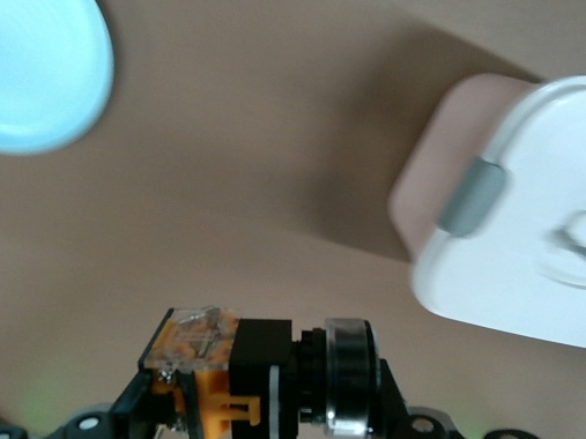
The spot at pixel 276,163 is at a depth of 47.6 cm.
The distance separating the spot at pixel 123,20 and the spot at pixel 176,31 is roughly 4.5 cm.
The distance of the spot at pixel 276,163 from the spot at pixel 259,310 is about 20.1 cm.
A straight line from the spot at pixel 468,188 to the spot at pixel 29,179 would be 40.7 cm long.
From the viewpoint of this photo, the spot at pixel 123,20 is 38.5 cm away.
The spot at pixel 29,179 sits 43.8 cm from the camera.
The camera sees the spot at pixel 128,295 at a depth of 52.5 cm.
